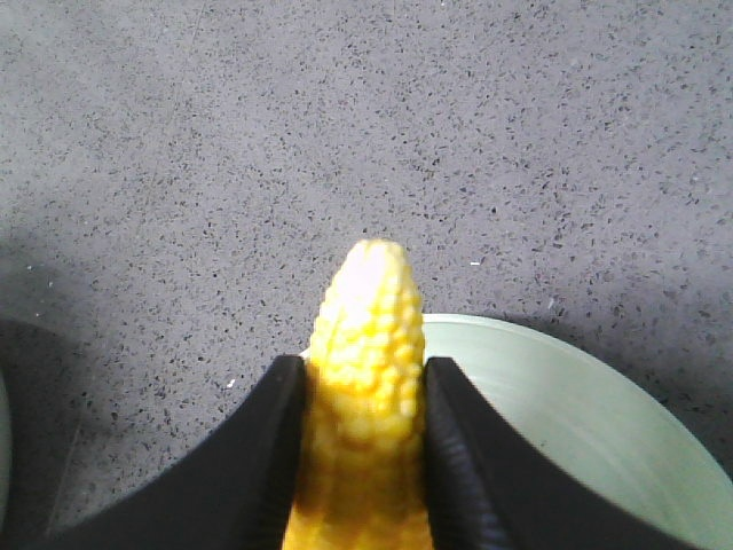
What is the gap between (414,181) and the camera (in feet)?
0.910

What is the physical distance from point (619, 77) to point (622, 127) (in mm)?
29

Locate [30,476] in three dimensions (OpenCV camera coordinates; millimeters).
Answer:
(-163, 105, 278)

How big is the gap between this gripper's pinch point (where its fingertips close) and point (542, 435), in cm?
9.9

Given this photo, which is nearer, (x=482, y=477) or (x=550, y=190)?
(x=482, y=477)

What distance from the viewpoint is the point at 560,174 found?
25.3 centimetres

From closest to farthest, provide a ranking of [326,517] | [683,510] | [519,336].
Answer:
[326,517]
[683,510]
[519,336]

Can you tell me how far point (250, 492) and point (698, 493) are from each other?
0.498 ft

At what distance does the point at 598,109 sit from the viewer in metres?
0.262

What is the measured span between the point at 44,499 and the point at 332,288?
0.768 feet

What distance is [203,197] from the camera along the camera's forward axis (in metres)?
0.320

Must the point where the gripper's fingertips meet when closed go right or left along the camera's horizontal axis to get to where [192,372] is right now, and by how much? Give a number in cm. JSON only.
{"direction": "left", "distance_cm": 8.3}

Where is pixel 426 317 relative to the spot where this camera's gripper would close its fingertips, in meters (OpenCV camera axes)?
(0.023, -0.008, 0.094)

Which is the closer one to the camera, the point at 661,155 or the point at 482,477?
the point at 482,477

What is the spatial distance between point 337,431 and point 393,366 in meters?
0.016

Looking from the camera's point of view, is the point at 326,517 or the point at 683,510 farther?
the point at 683,510

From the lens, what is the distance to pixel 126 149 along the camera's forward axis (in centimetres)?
35.7

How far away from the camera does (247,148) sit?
0.324m

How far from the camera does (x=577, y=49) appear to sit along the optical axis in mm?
279

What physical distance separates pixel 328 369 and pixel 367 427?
13 mm

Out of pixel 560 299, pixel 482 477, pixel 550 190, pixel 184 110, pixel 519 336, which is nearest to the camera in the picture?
pixel 482 477

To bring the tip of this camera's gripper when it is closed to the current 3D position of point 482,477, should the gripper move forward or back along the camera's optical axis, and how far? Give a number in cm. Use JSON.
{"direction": "back", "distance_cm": 4.6}

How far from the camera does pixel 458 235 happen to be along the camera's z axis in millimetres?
256

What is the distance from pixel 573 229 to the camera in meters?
0.240

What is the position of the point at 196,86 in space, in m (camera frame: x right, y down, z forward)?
(-0.108, -0.110, 0.362)

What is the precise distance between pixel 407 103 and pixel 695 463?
8.17 inches

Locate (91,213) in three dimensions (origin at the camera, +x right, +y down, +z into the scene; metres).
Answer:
(-0.165, -0.027, 0.343)
